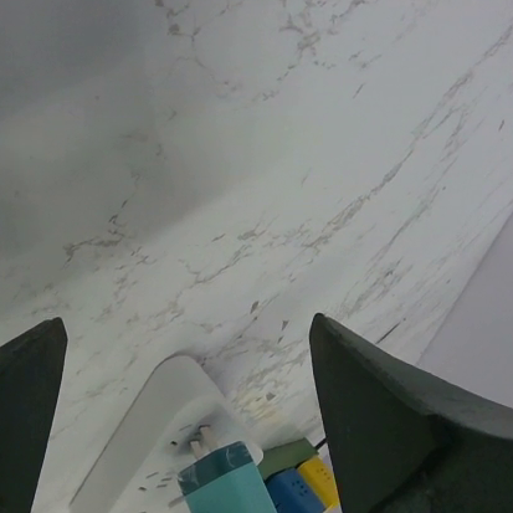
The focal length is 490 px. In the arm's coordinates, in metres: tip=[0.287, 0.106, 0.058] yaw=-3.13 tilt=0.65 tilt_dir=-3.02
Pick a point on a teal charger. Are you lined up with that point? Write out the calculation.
Teal charger: pixel (224, 488)
Where the gripper would land if lowered straight down: (100, 235)
Error right in the image ≈ 0.013 m
Error up in the image ≈ -0.140 m
Image right, in the arm's axes = (cos(yaw), sin(yaw)) = (cos(-3.13), sin(-3.13)) = (-1.000, -0.012)
Image up, in the arm's axes = (-sin(yaw), cos(yaw)) = (0.012, -1.000)
Move = error right × image right + error up × image up = 0.013 × (-1.000, -0.012) + (-0.140) × (0.012, -1.000) = (-0.015, 0.140) m
New position = tip + move = (0.287, 0.106) + (-0.015, 0.140) = (0.272, 0.246) m
Distance to move = √((-0.015)² + 0.140²) = 0.141 m
Lined up (within 0.02 m)? 0.141 ≥ 0.02, so no
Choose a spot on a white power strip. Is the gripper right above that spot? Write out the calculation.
White power strip: pixel (129, 488)
Where the gripper would land if lowered straight down: (100, 235)
Error right in the image ≈ -0.022 m, after correcting for the viewing angle (in raw pixels, the point is right of the landing spot)
Error up in the image ≈ -0.175 m
Image right, in the arm's axes = (cos(yaw), sin(yaw)) = (cos(-3.13), sin(-3.13)) = (-1.000, -0.012)
Image up, in the arm's axes = (-sin(yaw), cos(yaw)) = (0.012, -1.000)
Move = error right × image right + error up × image up = -0.022 × (-1.000, -0.012) + (-0.175) × (0.012, -1.000) = (0.020, 0.175) m
New position = tip + move = (0.287, 0.106) + (0.020, 0.175) = (0.307, 0.281) m
Distance to move = √(0.020² + 0.175²) = 0.176 m
Lined up (within 0.02 m)? 0.176 ≥ 0.02, so no
